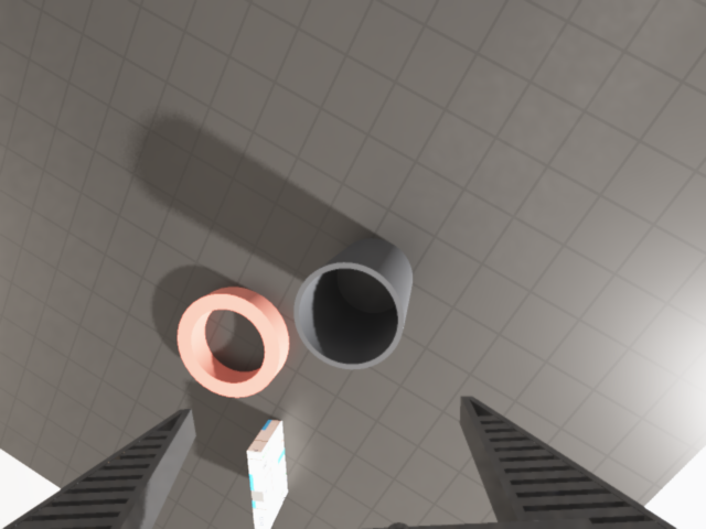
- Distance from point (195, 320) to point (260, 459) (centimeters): 14.2
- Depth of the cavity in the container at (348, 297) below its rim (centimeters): 10.2
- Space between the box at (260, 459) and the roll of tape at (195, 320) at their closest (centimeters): 4.0
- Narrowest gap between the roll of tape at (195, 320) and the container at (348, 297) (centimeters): 6.3
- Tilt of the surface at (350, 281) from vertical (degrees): 90
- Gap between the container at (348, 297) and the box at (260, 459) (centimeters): 14.6
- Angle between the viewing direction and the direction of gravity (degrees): 17
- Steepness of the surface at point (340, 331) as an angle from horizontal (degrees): 89
